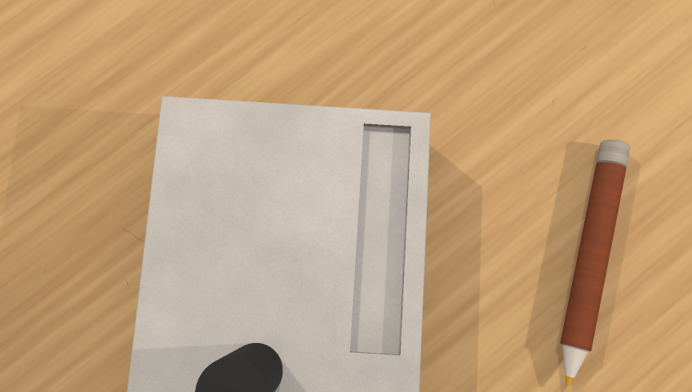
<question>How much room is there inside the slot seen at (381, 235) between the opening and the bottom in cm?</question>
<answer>Roughly 0.4cm.</answer>
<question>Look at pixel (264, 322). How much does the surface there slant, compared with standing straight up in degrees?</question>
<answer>Roughly 90 degrees.</answer>
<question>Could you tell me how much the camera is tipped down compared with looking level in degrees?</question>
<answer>Roughly 81 degrees.</answer>
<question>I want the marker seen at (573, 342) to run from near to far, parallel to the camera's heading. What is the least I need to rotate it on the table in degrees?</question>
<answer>Roughly 13 degrees.</answer>
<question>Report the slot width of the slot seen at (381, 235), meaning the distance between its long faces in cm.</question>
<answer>Roughly 2.2cm.</answer>
